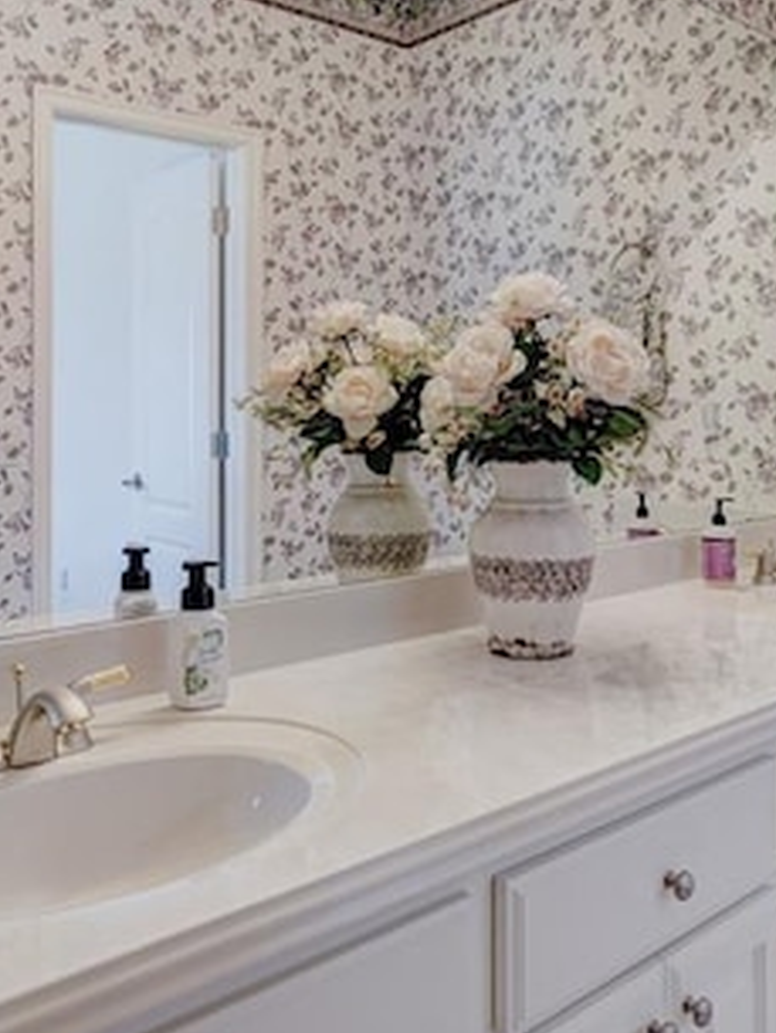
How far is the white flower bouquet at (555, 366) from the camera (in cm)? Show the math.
Endpoints: (424, 384), (663, 384)
True span ≈ 32.4 cm
Apparent span = 663 − 424 = 239 px
Focal length ≈ 1040 px
Depth = focal length × true span / apparent span = 1040 × 32.4 / 239 = 141.0 cm
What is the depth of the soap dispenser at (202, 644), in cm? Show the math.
Endpoints: (201, 558), (198, 710)
True span ≈ 17.9 cm
Apparent span = √((201 − 198)² + (710 − 558)²) = 152 px
Depth = focal length × true span / apparent span = 1040 × 17.9 / 152 = 122.5 cm
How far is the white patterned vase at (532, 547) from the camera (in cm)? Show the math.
Endpoints: (532, 462), (532, 659)
True span ≈ 27.5 cm
Apparent span = 659 − 462 = 197 px
Depth = focal length × true span / apparent span = 1040 × 27.5 / 197 = 145.2 cm
